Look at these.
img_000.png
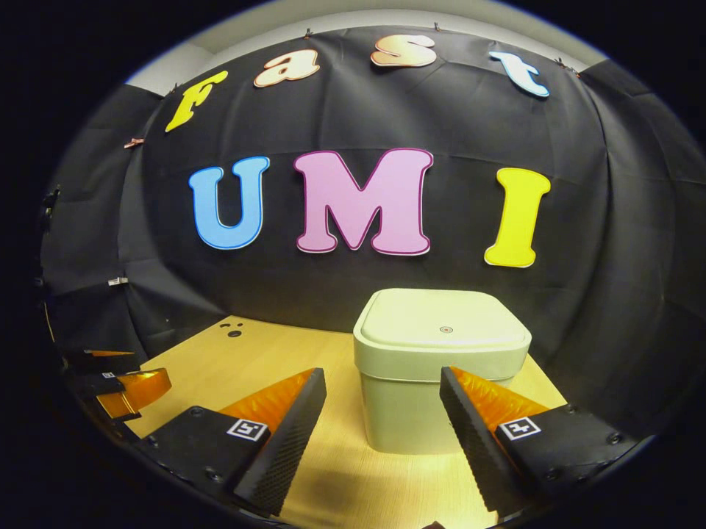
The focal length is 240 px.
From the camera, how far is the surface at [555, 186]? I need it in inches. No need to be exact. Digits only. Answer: 16
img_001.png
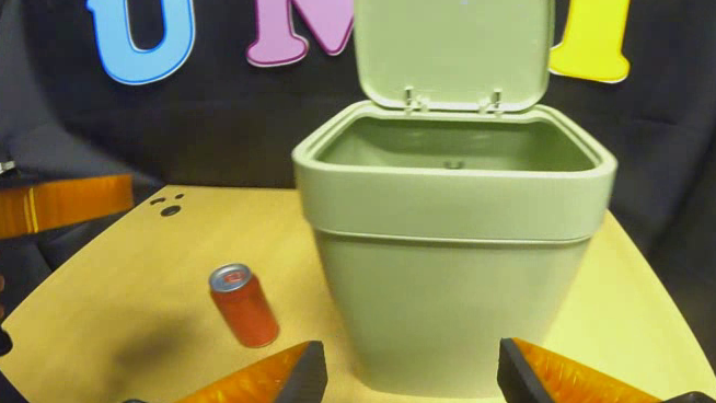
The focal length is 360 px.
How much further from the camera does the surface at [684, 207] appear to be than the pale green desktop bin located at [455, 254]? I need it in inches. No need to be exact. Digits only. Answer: 13
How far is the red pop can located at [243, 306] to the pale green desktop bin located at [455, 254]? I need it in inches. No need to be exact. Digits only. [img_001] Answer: 11
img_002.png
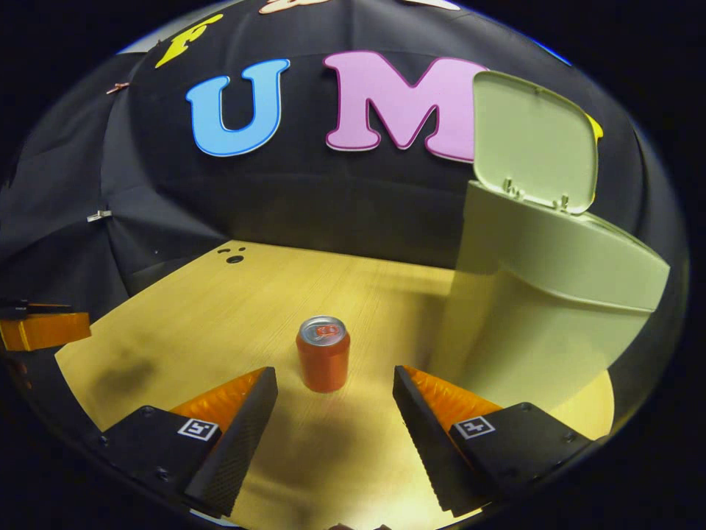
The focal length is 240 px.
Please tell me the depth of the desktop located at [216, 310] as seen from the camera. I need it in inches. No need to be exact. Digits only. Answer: 17
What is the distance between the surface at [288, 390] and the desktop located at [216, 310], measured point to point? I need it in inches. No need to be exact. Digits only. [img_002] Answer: 10
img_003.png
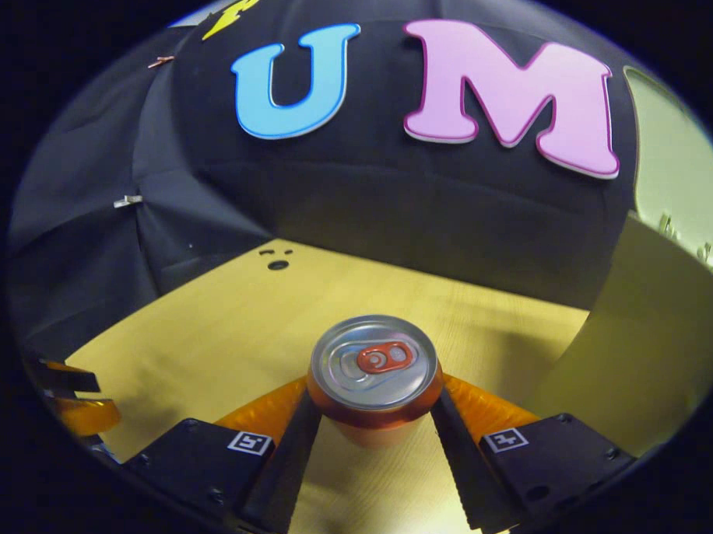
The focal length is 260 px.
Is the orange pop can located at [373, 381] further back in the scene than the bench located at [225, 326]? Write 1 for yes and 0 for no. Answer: 0
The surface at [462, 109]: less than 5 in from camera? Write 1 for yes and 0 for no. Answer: 0
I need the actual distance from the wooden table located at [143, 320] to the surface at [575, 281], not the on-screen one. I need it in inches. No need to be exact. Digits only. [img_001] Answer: 27
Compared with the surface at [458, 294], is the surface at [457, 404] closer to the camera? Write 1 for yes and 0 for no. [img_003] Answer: 1
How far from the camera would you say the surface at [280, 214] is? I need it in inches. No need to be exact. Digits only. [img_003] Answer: 25
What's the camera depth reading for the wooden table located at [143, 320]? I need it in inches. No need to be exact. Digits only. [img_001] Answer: 18
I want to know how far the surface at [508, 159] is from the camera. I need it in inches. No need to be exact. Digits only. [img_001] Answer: 14
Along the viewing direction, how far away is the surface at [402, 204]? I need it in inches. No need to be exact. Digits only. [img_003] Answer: 18
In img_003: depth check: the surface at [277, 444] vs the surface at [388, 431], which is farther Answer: surface at [388, 431]
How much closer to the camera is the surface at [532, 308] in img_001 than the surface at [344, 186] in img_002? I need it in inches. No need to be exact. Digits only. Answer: 12
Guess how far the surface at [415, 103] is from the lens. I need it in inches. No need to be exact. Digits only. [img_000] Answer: 18
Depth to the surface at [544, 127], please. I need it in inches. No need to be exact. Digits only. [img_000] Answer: 14
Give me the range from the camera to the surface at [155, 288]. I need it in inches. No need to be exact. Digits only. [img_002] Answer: 18
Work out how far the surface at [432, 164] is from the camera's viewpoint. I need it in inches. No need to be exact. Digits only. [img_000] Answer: 19
